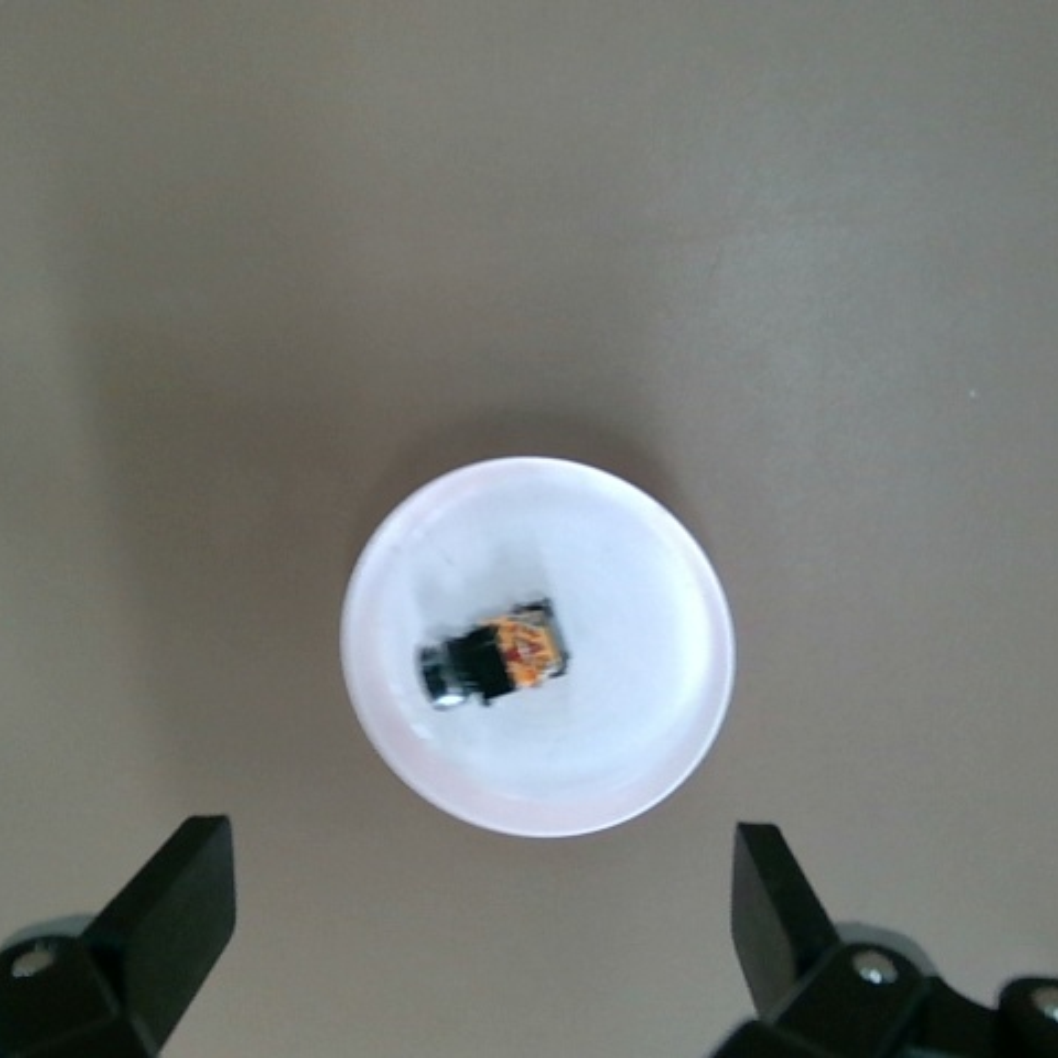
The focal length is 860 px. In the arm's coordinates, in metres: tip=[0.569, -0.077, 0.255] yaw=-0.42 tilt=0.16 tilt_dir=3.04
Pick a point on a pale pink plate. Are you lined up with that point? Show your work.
Pale pink plate: pixel (567, 552)
Where the gripper would land: (599, 572)
Error right in the picture ≈ -0.015 m
Error up in the picture ≈ 0.010 m
Picture right, in the arm's axes = (cos(yaw), sin(yaw)) = (cos(-0.42), sin(-0.42)) = (0.913, -0.408)
Picture up, in the arm's axes = (-sin(yaw), cos(yaw)) = (0.408, 0.913)
Move = error right * picture right + error up * picture up = -0.015 * (0.913, -0.408) + 0.010 * (0.408, 0.913) = (-0.010, 0.015) m
New position = tip + move = (0.569, -0.077) + (-0.010, 0.015) = (0.559, -0.062) m
Distance to move = sqrt((-0.010)^2 + 0.015^2) = 0.018 m
Lined up (within 0.02 m)? 0.018 < 0.02, so yes
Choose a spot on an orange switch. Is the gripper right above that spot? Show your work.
Orange switch: pixel (499, 657)
Where the gripper would land: (599, 572)
Error right in the picture ≈ -0.044 m
Error up in the picture ≈ -0.035 m
Picture right, in the arm's axes = (cos(yaw), sin(yaw)) = (cos(-0.42), sin(-0.42)) = (0.913, -0.408)
Picture up, in the arm's axes = (-sin(yaw), cos(yaw)) = (0.408, 0.913)
Move = error right * picture right + error up * picture up = -0.044 * (0.913, -0.408) + (-0.035) * (0.408, 0.913) = (-0.054, -0.014) m
New position = tip + move = (0.569, -0.077) + (-0.054, -0.014) = (0.515, -0.091) m
Distance to move = sqrt((-0.054)^2 + (-0.014)^2) = 0.056 m
Lined up (within 0.02 m)? 0.056 >= 0.02, so no
